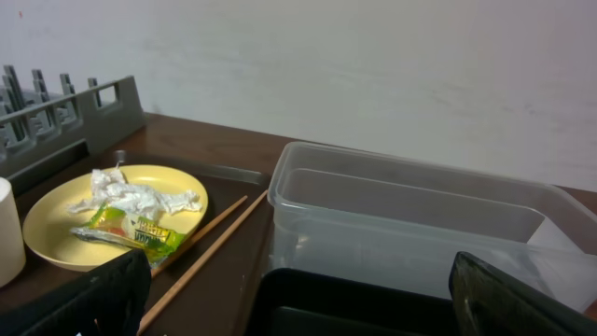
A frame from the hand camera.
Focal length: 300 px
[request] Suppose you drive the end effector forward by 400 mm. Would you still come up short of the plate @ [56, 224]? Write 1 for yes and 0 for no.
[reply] 0
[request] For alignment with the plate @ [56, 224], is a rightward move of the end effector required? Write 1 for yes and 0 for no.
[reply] 0
